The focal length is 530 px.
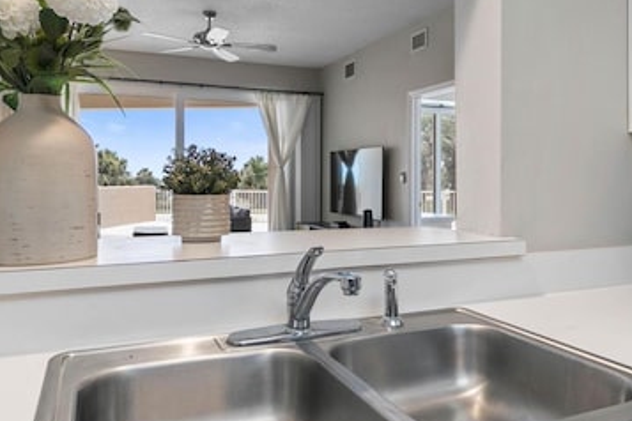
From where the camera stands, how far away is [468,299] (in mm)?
1358

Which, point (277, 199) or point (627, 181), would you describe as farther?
point (277, 199)

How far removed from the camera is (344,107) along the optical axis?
19.7 ft

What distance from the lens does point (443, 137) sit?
4770 millimetres

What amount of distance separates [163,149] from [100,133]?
2.38 ft

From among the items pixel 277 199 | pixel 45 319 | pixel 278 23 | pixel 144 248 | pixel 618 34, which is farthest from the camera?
pixel 277 199

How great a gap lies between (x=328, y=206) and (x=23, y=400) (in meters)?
5.68

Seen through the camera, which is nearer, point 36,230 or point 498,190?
point 36,230

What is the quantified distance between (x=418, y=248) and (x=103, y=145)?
547 cm

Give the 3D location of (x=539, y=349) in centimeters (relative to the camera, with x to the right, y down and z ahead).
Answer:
(44, 27, 106)

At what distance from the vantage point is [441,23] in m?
4.18

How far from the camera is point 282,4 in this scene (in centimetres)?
411

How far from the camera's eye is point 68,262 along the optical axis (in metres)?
1.04

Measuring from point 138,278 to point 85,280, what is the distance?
0.31 feet

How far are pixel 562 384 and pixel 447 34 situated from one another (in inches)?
141

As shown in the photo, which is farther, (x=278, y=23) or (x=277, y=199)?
(x=277, y=199)

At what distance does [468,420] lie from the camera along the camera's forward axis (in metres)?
1.13

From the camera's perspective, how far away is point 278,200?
656 cm

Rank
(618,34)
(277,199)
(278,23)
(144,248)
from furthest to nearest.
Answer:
1. (277,199)
2. (278,23)
3. (618,34)
4. (144,248)

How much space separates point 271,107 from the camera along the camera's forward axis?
6.40 meters

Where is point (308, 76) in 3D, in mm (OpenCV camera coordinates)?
(-89, -1705, 6571)

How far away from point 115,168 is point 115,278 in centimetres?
542

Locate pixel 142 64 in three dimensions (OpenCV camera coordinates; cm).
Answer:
(-193, -164, 579)
